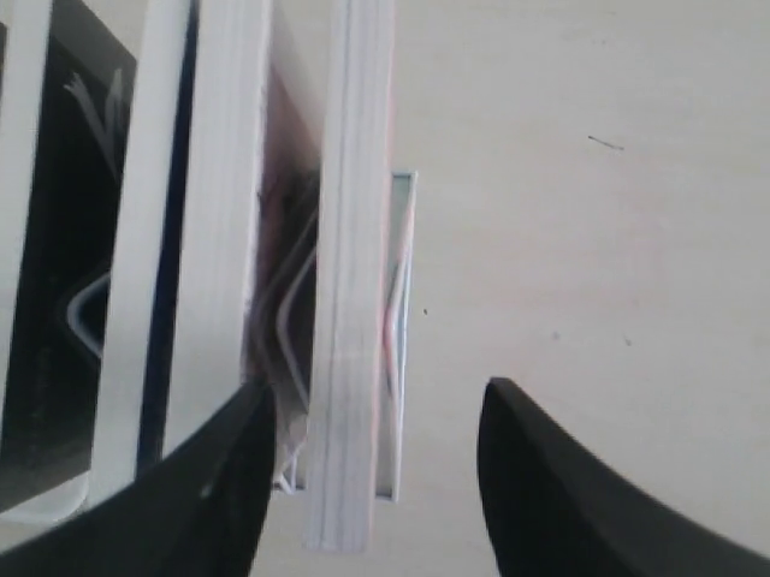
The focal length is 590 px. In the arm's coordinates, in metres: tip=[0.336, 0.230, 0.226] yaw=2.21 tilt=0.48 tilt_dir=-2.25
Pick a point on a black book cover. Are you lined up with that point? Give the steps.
Black book cover: at (52, 379)
Going straight down, the gripper lands at: (391, 405)
Gap right in the image ≈ -0.101 m
Gap up in the image ≈ 0.002 m
Image right, in the arm's axes = (cos(yaw), sin(yaw)) = (cos(2.21), sin(2.21)) = (-0.597, 0.803)
Image up, in the arm's axes = (-sin(yaw), cos(yaw)) = (-0.803, -0.597)
Move = gap right × image right + gap up × image up = -0.101 × (-0.597, 0.803) + 0.002 × (-0.803, -0.597) = (0.059, -0.082) m
Target = tip + move = (0.336, 0.230) + (0.059, -0.082) = (0.395, 0.148) m
Length of the move = √(0.059² + (-0.082)²) = 0.101 m
Lined up (within 0.02 m)? 0.101 ≥ 0.02, so no
